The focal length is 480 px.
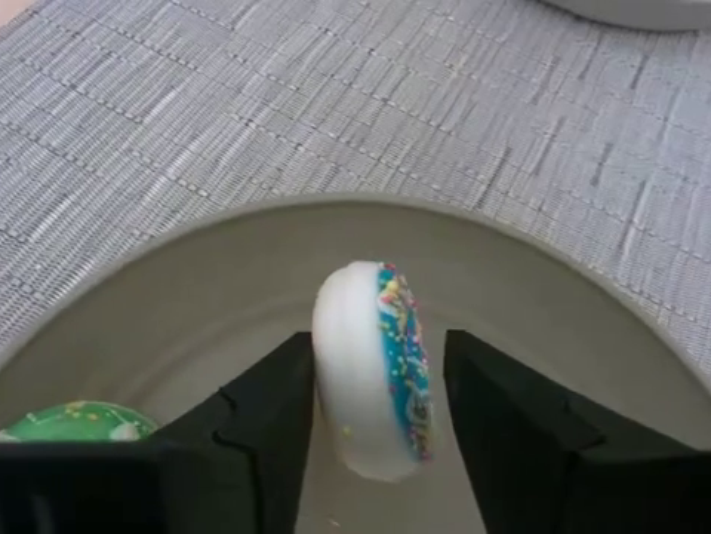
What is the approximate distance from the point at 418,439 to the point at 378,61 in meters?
0.15

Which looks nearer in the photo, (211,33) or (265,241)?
(265,241)

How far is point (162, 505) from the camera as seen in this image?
0.04 meters

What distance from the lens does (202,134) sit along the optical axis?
0.17m

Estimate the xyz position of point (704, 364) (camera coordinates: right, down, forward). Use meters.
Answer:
(0.110, 0.031, 0.153)

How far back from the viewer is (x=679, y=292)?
16.2 centimetres

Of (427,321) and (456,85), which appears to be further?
(456,85)

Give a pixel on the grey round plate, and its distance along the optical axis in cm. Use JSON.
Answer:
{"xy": [559, 321], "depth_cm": 13.7}

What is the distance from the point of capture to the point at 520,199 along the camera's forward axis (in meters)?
0.17

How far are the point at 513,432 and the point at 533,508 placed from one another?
0.01m

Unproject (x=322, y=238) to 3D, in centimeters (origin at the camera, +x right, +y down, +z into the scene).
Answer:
(-1.0, -0.8, 13.7)

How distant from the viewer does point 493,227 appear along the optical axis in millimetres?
135

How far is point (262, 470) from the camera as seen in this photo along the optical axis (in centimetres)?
6.3

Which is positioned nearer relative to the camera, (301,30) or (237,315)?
(237,315)

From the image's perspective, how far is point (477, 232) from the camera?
0.446ft

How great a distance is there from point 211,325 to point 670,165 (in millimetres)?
176

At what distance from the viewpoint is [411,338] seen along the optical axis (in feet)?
0.33

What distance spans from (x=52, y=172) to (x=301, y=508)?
0.13m
